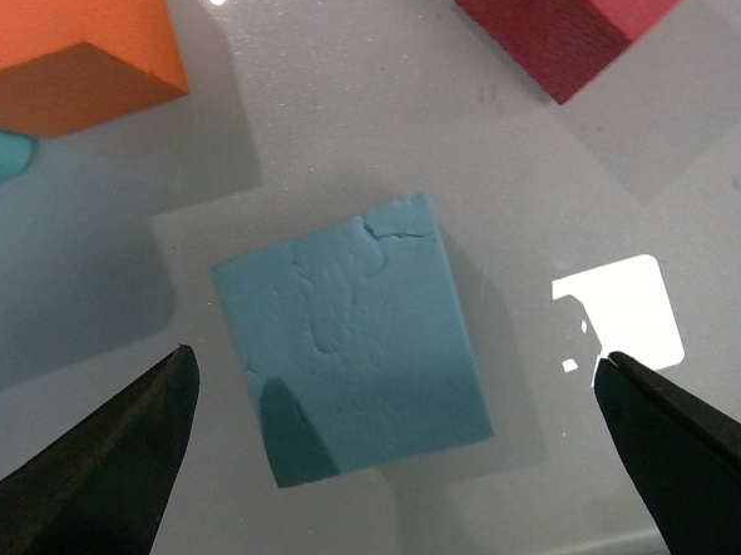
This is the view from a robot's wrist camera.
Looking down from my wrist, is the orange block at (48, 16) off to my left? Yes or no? yes
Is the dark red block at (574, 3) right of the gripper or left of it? Hmm, right.
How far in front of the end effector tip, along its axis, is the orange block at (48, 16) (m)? Something like 0.069 m.
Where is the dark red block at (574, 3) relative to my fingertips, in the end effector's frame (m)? Move the gripper 0.046 m to the right, 0.064 m up and 0.058 m forward.
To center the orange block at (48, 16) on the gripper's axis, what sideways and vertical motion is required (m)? To center the orange block at (48, 16) on the tool axis, the gripper moves 0.088 m to the left and 0.060 m up.
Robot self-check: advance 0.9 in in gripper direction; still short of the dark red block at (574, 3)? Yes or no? yes
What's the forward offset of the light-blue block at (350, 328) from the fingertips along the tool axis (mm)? About 21 mm along the axis.
